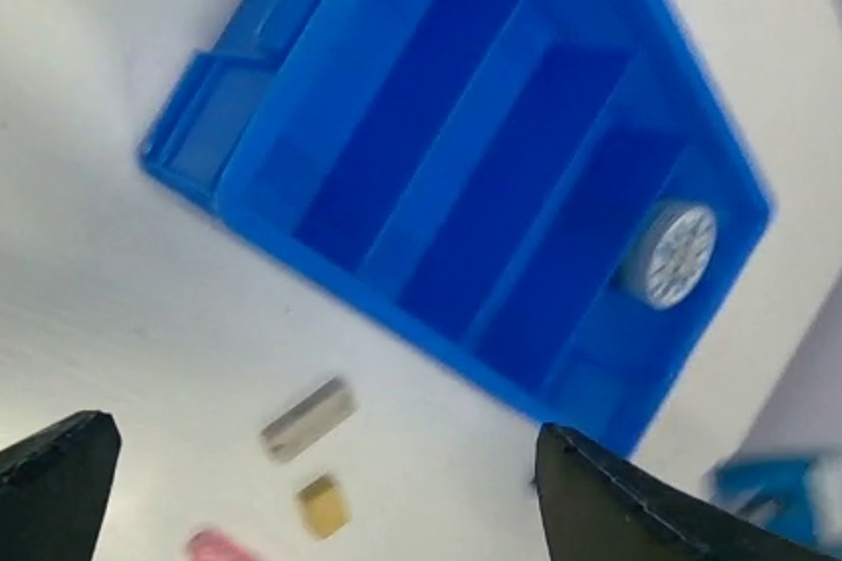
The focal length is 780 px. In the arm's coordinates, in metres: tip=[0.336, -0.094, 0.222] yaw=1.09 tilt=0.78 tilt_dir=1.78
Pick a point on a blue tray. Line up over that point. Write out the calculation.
Blue tray: at (452, 104)
Spot straight below the gripper: (14, 215)
Error right in the picture ~ 0.176 m
Error up in the picture ~ 0.037 m
Picture right, in the arm's axes = (cos(yaw), sin(yaw)) = (cos(1.09), sin(1.09)) = (0.462, 0.887)
Picture up, in the arm's axes = (-sin(yaw), cos(yaw)) = (-0.887, 0.462)
Move = error right * picture right + error up * picture up = 0.176 * (0.462, 0.887) + 0.037 * (-0.887, 0.462) = (0.048, 0.173) m
Target = tip + move = (0.336, -0.094) + (0.048, 0.173) = (0.384, 0.079) m
Distance to move = sqrt(0.048**2 + 0.173**2) = 0.180 m
Lined up to begin with (within 0.02 m)? 0.180 >= 0.02, so no
